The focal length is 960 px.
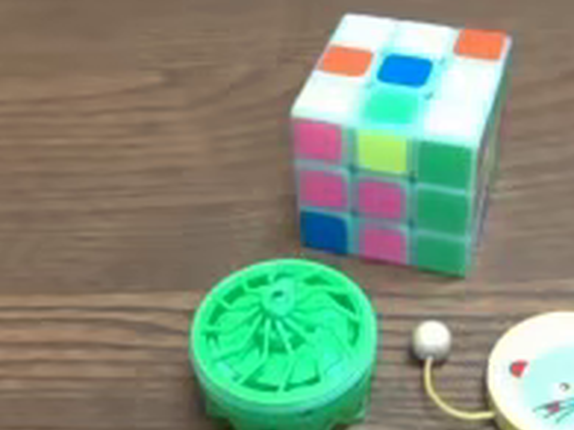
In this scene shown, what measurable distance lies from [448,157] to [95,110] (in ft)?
0.55

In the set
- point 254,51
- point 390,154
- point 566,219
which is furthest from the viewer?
point 254,51

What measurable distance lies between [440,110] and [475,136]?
1.5 cm

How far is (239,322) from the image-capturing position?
0.875ft

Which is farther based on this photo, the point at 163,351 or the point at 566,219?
the point at 566,219

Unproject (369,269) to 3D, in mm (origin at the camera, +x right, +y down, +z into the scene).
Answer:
(27, 18, 309)

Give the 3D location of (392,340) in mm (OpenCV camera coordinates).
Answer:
(32, 38, 287)

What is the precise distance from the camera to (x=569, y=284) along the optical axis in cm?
29.9

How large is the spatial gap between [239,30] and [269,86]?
4.5 cm

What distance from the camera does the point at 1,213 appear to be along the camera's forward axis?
341mm

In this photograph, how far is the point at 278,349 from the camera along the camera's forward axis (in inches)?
10.24

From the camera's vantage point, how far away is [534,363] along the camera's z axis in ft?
0.87

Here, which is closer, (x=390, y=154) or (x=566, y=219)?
(x=390, y=154)

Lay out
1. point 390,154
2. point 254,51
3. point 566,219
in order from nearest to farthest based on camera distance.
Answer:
point 390,154 < point 566,219 < point 254,51

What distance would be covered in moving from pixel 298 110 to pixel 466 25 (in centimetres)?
15.7

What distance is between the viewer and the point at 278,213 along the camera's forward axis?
33.1 centimetres

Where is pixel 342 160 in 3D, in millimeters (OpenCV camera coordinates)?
(17, -16, 286)

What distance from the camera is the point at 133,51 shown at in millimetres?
411

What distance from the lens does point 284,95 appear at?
38.1 cm

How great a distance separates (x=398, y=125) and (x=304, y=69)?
0.13 meters

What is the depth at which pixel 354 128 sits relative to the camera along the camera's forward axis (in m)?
0.28

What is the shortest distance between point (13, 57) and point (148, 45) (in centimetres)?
5.7

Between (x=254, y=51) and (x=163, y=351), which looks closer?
(x=163, y=351)
